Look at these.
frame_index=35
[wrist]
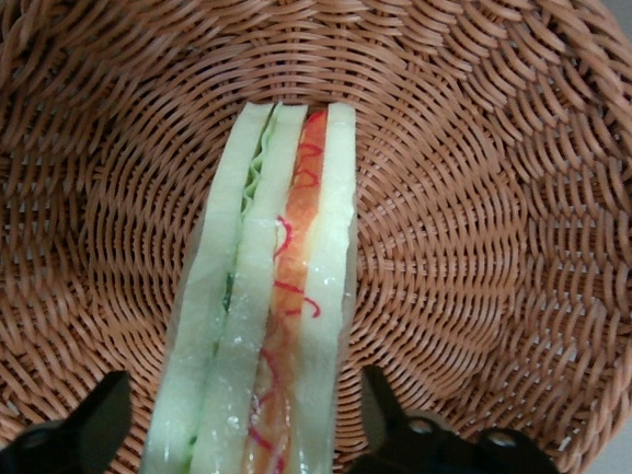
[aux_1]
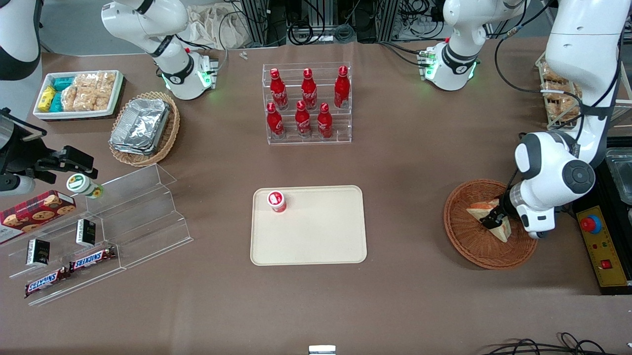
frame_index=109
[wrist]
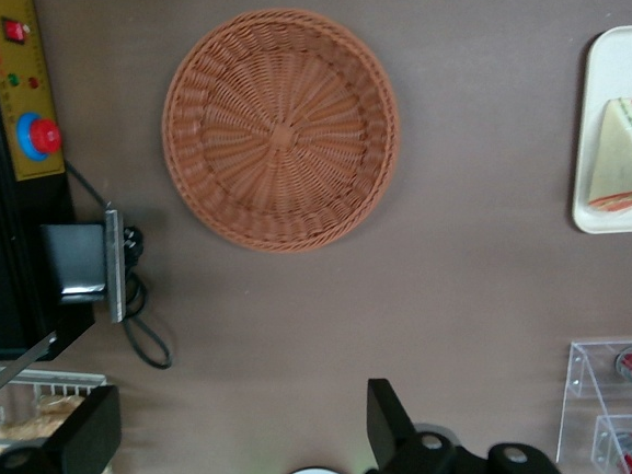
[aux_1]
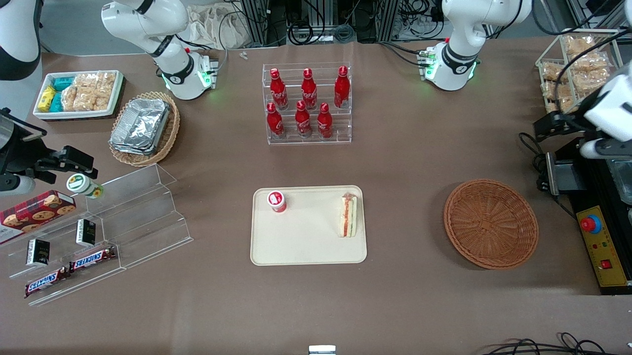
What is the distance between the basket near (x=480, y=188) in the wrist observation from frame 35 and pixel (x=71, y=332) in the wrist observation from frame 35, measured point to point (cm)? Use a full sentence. distance from the basket near (x=480, y=188) in the wrist observation from frame 35 to pixel (x=71, y=332) in the wrist observation from frame 35 is roughly 20.7cm
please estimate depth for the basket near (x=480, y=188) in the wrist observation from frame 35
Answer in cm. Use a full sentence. The camera sees the basket near (x=480, y=188) in the wrist observation from frame 35 at a depth of 19.9cm.
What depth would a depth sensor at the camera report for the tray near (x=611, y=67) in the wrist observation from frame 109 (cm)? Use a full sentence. Measured from the camera, the tray near (x=611, y=67) in the wrist observation from frame 109 is 54.7cm away.
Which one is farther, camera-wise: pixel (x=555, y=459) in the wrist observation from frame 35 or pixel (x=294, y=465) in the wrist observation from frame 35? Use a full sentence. Of pixel (x=555, y=459) in the wrist observation from frame 35 and pixel (x=294, y=465) in the wrist observation from frame 35, the one farther from the camera is pixel (x=555, y=459) in the wrist observation from frame 35.
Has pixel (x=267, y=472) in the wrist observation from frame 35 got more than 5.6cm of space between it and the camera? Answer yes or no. yes
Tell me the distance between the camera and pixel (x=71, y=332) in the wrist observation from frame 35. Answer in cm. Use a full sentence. The photo places pixel (x=71, y=332) in the wrist observation from frame 35 at a depth of 20.3cm.
